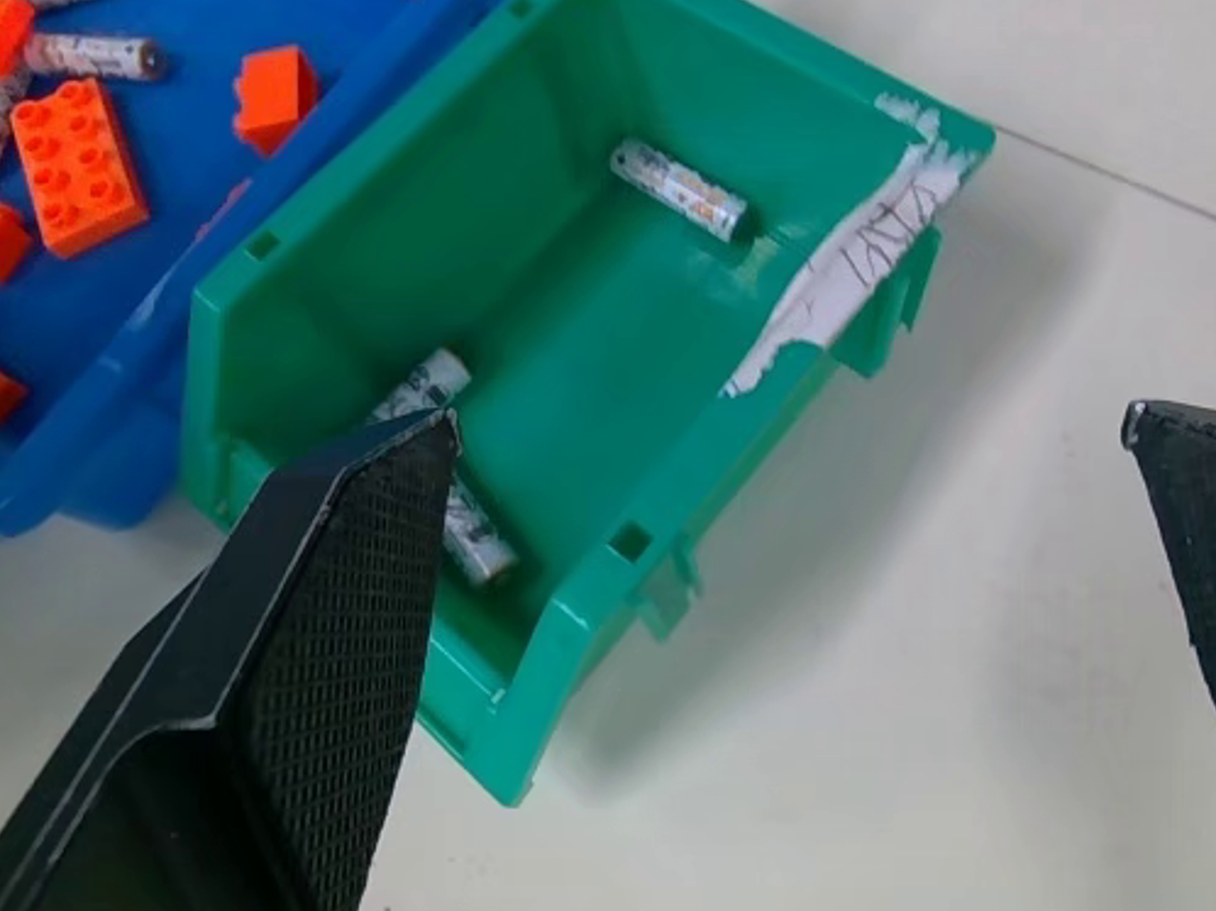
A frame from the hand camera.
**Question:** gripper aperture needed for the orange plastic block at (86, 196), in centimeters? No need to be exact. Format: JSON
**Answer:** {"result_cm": 3}

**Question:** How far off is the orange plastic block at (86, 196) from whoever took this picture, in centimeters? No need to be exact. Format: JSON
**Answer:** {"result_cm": 30}

